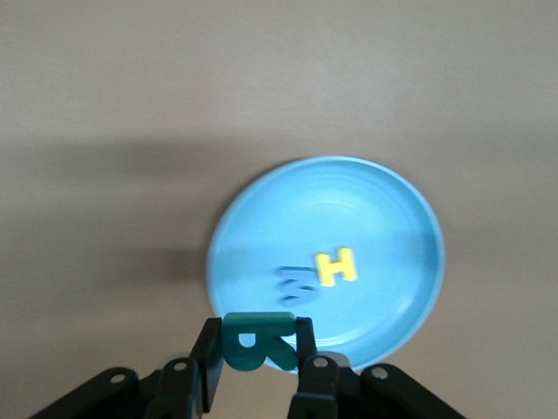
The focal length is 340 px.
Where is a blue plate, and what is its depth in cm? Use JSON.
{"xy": [332, 240], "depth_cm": 29.5}
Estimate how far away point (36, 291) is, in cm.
28.8
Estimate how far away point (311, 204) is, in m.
0.285
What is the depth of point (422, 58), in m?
0.270
